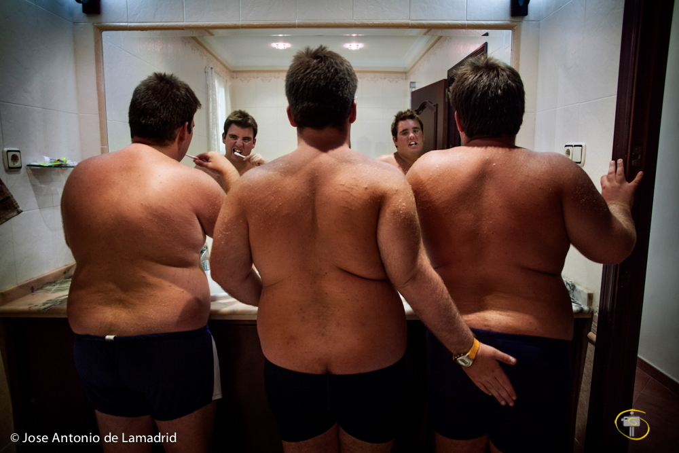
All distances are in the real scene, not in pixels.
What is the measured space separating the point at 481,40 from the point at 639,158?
111cm

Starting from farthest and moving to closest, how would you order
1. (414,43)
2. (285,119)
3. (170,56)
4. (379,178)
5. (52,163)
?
(285,119)
(414,43)
(170,56)
(52,163)
(379,178)

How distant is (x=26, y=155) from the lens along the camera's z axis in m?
1.34

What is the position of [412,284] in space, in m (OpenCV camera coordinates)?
(0.14, 0.11, 0.73)

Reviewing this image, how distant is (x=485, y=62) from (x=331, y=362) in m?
0.73

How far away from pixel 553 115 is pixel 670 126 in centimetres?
79

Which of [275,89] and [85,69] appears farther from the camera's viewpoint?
[275,89]

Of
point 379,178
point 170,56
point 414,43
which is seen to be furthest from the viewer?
point 414,43

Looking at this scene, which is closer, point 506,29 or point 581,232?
point 581,232

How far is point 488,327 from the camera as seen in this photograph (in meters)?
0.83

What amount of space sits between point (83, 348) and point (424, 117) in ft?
7.68

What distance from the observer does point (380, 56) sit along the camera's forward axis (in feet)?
9.34

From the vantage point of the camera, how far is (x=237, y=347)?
1.25 meters

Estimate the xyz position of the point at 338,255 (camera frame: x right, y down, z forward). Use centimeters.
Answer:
(0, 6, 72)

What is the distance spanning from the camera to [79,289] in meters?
0.93

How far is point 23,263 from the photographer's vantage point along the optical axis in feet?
4.48

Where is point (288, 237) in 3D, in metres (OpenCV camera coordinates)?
(-0.10, 0.02, 0.72)

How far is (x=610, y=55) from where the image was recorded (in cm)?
111

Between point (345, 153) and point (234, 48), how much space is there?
225 centimetres

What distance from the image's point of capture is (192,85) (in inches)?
99.5

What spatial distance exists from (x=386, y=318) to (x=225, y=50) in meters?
2.52

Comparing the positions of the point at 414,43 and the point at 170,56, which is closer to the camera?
the point at 170,56

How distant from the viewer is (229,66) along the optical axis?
2.88 meters
